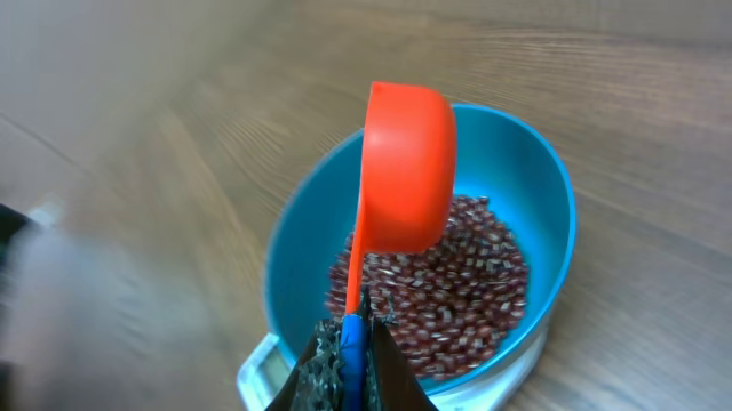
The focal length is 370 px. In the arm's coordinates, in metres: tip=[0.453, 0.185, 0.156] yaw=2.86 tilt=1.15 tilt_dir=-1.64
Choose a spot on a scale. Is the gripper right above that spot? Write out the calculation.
Scale: pixel (482, 394)
Going straight down, the gripper lands at: (438, 394)
Offset right in the image ≈ 0.004 m
Offset up in the image ≈ 0.014 m
Image right, in the arm's axes = (cos(yaw), sin(yaw)) = (cos(2.86), sin(2.86)) = (-0.961, 0.278)
Image up, in the arm's axes = (-sin(yaw), cos(yaw)) = (-0.278, -0.961)
Move = offset right × image right + offset up × image up = 0.004 × (-0.961, 0.278) + 0.014 × (-0.278, -0.961) = (-0.008, -0.012) m
Target = tip + move = (0.453, 0.185) + (-0.008, -0.012) = (0.445, 0.173) m
Distance to move = √((-0.008)² + (-0.012)²) = 0.014 m
Lined up (within 0.02 m)? 0.014 < 0.02, so yes
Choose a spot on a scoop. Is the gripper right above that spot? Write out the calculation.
Scoop: pixel (407, 158)
Going straight down, the gripper lands at: (438, 394)
Offset right in the image ≈ 0.019 m (as if seen from straight overhead; perspective puts the point's pixel left of the landing spot)
Offset up in the image ≈ 0.049 m
Image right, in the arm's axes = (cos(yaw), sin(yaw)) = (cos(2.86), sin(2.86)) = (-0.961, 0.278)
Image up, in the arm's axes = (-sin(yaw), cos(yaw)) = (-0.278, -0.961)
Move = offset right × image right + offset up × image up = 0.019 × (-0.961, 0.278) + 0.049 × (-0.278, -0.961) = (-0.032, -0.042) m
Target = tip + move = (0.453, 0.185) + (-0.032, -0.042) = (0.421, 0.143) m
Distance to move = √((-0.032)² + (-0.042)²) = 0.053 m
Lined up (within 0.02 m)? 0.053 ≥ 0.02, so no
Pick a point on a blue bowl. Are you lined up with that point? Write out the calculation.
Blue bowl: pixel (509, 170)
Going straight down, the gripper lands at: (438, 394)
Offset right in the image ≈ 0.050 m
Offset up in the image ≈ 0.120 m
Image right, in the arm's axes = (cos(yaw), sin(yaw)) = (cos(2.86), sin(2.86)) = (-0.961, 0.278)
Image up, in the arm's axes = (-sin(yaw), cos(yaw)) = (-0.278, -0.961)
Move = offset right × image right + offset up × image up = 0.050 × (-0.961, 0.278) + 0.120 × (-0.278, -0.961) = (-0.081, -0.101) m
Target = tip + move = (0.453, 0.185) + (-0.081, -0.101) = (0.372, 0.084) m
Distance to move = √((-0.081)² + (-0.101)²) = 0.129 m
Lined up (within 0.02 m)? 0.129 ≥ 0.02, so no
